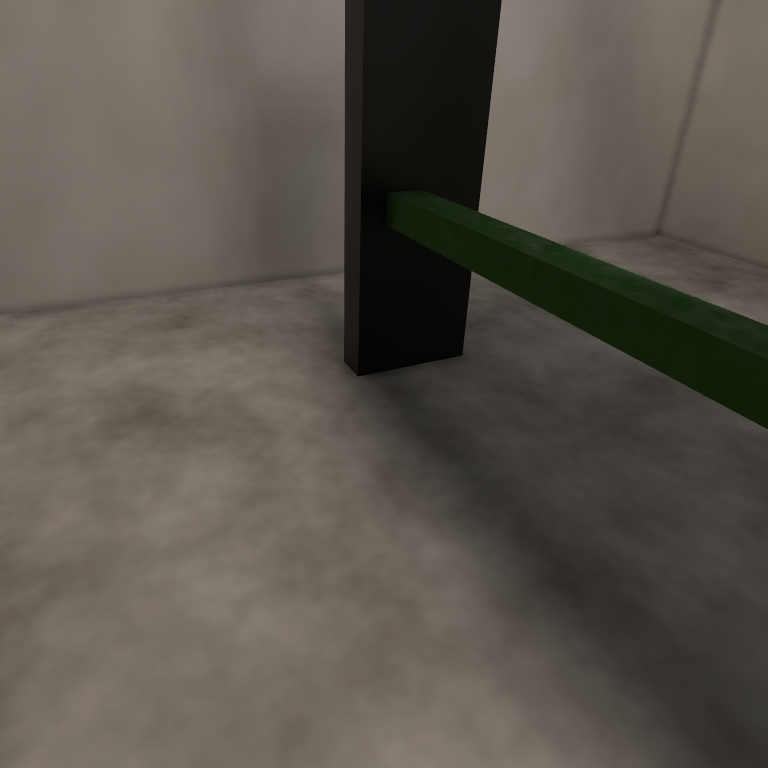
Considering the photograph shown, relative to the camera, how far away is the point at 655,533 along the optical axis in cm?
115.2

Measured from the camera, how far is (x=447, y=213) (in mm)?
1279

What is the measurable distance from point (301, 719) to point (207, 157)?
1.80 metres

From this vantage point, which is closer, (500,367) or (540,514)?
(540,514)

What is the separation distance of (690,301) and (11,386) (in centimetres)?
158.8

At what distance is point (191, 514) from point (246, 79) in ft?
4.95

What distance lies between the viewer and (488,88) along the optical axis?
1450mm

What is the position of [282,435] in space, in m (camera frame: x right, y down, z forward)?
(-0.240, 0.122, 1.400)

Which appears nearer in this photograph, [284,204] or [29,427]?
[29,427]

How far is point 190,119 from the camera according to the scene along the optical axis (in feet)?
6.39

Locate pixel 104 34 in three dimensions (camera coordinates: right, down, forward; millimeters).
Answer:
(-824, -1031, 1746)

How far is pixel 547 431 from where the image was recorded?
1455 mm

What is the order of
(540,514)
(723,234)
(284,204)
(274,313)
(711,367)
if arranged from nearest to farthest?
(711,367), (540,514), (274,313), (284,204), (723,234)

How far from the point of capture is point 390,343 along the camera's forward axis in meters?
1.67

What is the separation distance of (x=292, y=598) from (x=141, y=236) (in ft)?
5.01

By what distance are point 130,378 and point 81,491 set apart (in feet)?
1.58

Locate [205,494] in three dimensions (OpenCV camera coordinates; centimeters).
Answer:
(-36.3, 22.5, 120.5)

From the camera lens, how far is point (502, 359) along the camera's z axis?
179.6cm

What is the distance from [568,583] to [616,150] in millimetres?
2434

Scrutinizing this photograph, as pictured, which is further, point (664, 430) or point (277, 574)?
point (664, 430)

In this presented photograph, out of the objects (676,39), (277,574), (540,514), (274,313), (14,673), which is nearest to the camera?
(14,673)

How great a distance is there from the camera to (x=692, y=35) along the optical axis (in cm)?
271.3

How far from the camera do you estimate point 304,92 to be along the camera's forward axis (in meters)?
2.07
